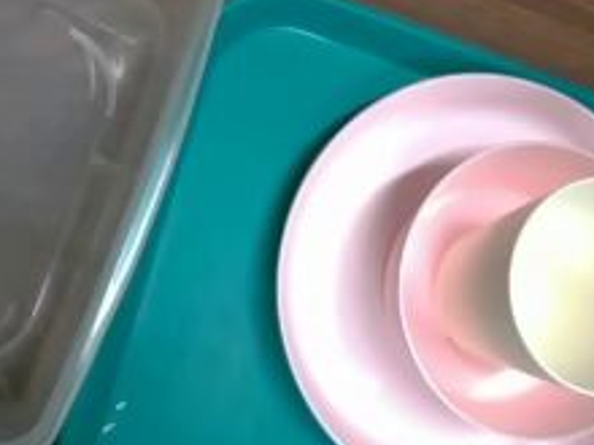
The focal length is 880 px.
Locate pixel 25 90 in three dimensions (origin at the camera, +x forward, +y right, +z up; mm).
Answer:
(361, -113, 55)

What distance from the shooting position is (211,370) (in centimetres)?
37.0

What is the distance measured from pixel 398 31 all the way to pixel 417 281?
0.365 ft

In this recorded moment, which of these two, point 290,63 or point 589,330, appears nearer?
point 589,330

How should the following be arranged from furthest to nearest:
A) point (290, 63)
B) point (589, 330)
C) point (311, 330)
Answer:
point (290, 63), point (311, 330), point (589, 330)

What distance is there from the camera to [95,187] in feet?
1.195

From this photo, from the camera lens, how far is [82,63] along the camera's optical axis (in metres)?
0.369

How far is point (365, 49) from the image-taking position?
0.403 meters

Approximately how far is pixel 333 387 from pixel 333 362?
0.010m

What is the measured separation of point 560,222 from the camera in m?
0.314

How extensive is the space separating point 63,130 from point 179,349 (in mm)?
104

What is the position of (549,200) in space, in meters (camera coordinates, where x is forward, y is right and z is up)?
(0.312, 0.085, 0.007)

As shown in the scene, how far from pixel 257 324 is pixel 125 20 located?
5.53 inches

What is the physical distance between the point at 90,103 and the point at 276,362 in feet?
0.445

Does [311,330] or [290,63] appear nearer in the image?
[311,330]

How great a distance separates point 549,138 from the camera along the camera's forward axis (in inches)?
16.02

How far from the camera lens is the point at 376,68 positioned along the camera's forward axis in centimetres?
40.5

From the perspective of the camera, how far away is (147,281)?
366 mm

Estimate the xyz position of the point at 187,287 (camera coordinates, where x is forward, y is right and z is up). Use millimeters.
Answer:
(371, -47, -28)

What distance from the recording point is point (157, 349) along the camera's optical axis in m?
0.365

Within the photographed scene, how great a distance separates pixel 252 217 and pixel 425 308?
3.27 inches

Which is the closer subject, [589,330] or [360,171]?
[589,330]

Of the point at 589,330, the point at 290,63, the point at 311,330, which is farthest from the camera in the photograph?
the point at 290,63
